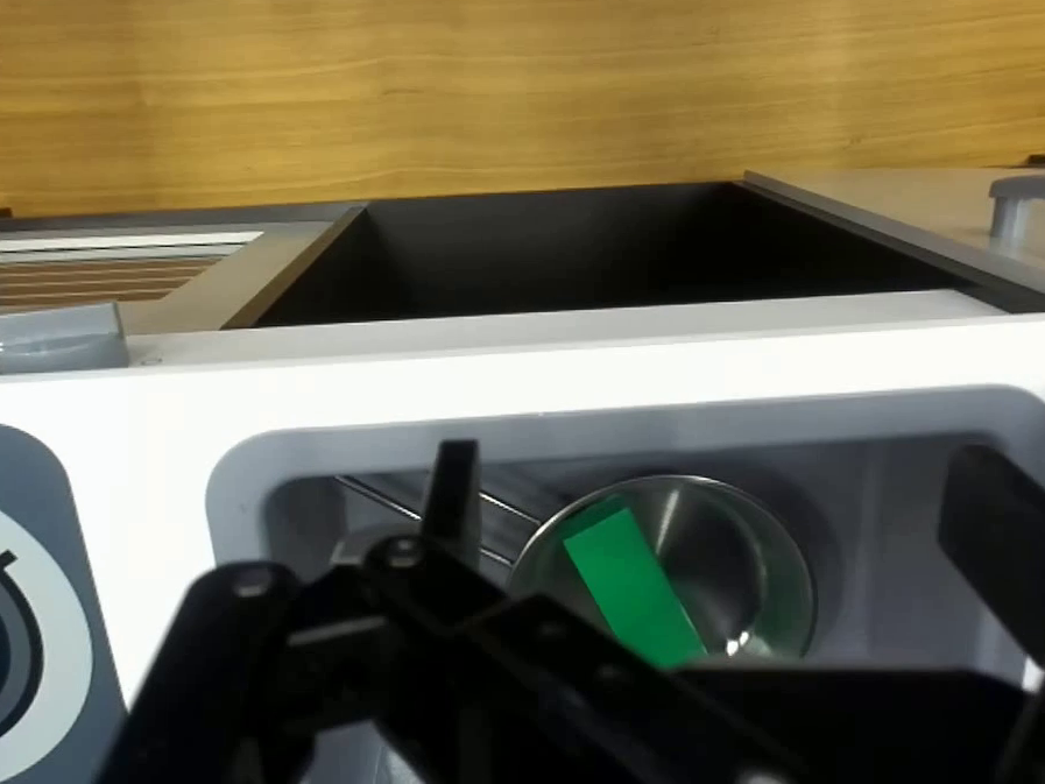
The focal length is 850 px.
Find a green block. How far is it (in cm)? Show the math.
Position in the image: (627, 581)
Edge pixels: (601, 613), (666, 577)
Span in pixels = sqrt((666 - 601)**2 + (613 - 577)**2) = 74 px
True span ~ 2.9 cm
Distance = focal length * true span / span in pixels = 850 * 2.9 / 74 = 33.3 cm
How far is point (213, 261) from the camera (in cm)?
54.4
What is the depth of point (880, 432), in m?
0.251
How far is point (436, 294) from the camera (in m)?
0.676
